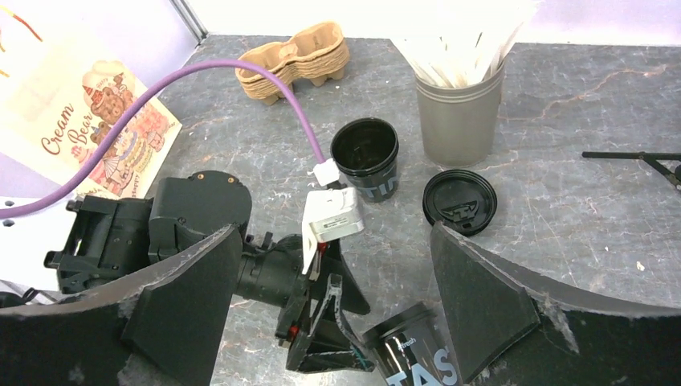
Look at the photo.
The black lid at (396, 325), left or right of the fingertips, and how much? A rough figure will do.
right 2 inches
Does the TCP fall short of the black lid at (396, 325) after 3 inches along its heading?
no
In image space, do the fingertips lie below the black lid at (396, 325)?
no
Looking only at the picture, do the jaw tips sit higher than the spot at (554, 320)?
yes
